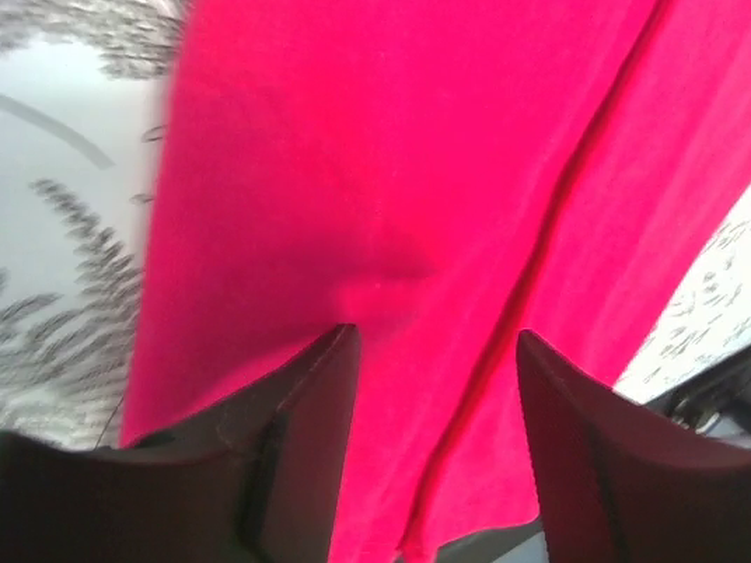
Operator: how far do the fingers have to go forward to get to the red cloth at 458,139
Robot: 35 mm
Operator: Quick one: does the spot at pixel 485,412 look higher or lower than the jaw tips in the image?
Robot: lower
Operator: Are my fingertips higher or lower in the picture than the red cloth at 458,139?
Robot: lower
